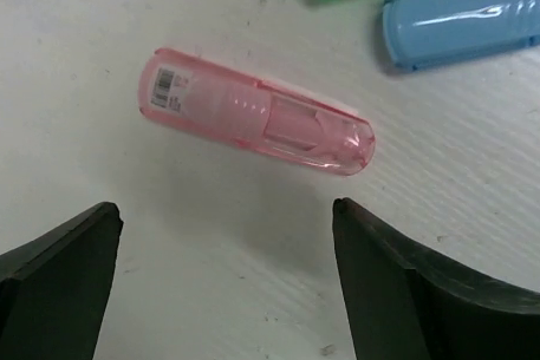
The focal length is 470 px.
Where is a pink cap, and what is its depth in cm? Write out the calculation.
Position in the image: (188, 93)
Edges: (141, 77), (372, 154)
Size in pixels = sqrt((372 - 141)**2 + (154 - 77)**2) = 243 px
True size ~ 8.7 cm
Depth = focal length * true size / size in pixels = 470 * 8.7 / 243 = 16.8 cm
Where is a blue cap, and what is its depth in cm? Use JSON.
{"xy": [446, 19], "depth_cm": 13.8}
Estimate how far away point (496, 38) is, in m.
0.137
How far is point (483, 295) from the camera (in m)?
0.072
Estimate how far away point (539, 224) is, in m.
0.152
